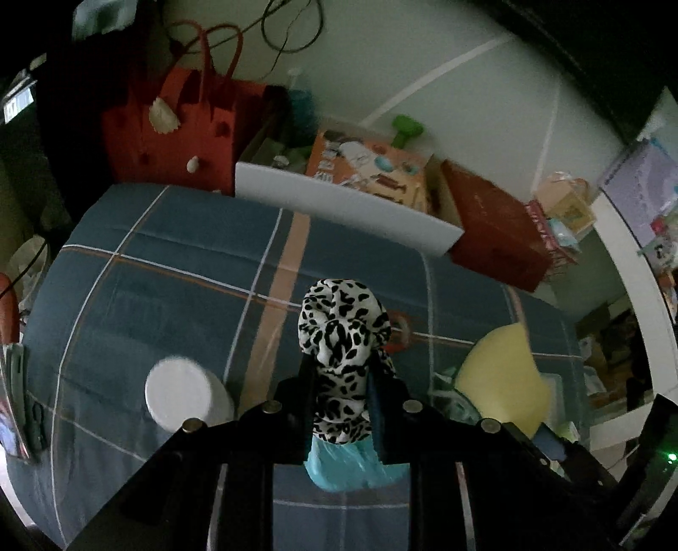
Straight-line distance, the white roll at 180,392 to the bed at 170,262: 19.6 centimetres.
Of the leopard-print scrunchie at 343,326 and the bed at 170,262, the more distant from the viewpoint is the bed.
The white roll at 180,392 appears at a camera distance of 13.5 centimetres.
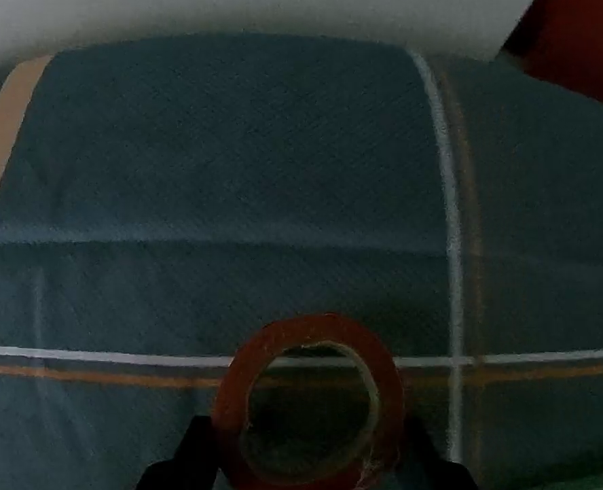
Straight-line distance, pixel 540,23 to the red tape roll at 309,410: 30.5 centimetres.
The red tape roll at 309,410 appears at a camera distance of 13.1 centimetres.
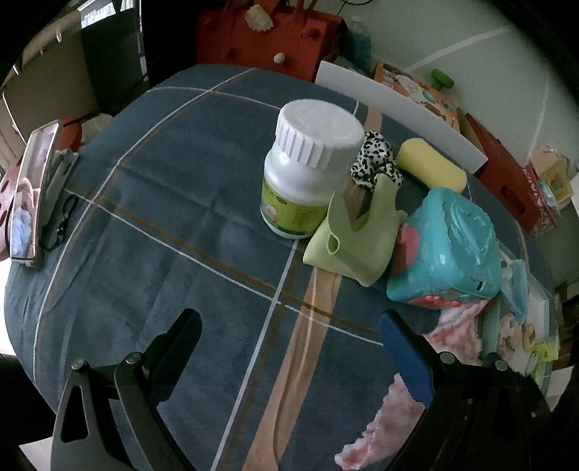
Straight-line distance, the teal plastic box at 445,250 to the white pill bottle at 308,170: 9.6 centimetres.
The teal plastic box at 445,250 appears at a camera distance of 11.2 centimetres.
